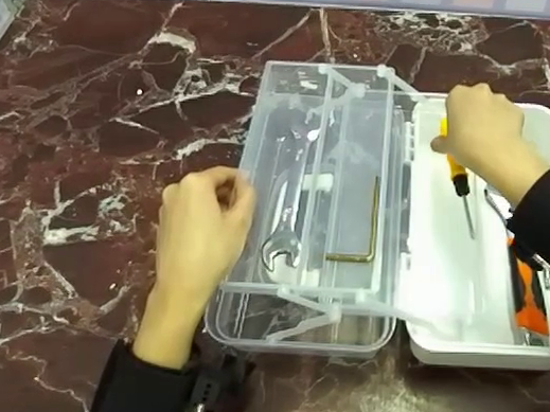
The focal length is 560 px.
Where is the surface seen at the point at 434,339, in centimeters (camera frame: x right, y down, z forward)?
(12.6, 10.7, 43.9)

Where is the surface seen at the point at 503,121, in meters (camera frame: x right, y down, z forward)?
(0.181, -0.067, 0.419)

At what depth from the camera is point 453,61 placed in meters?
0.693

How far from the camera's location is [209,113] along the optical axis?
2.270 ft

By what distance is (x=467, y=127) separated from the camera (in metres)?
0.424

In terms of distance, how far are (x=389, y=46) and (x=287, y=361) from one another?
0.425 meters

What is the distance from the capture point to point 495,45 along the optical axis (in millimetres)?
698

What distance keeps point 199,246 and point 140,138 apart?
0.302m

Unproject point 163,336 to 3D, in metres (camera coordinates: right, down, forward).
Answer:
(-0.070, 0.085, 0.404)

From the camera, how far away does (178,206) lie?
42.7cm

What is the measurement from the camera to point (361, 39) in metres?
0.731

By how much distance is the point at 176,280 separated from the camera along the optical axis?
412 millimetres

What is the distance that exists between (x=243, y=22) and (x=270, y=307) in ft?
1.331

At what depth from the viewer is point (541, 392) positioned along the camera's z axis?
0.475 m

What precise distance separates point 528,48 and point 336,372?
491 millimetres

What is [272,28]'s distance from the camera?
2.485 ft
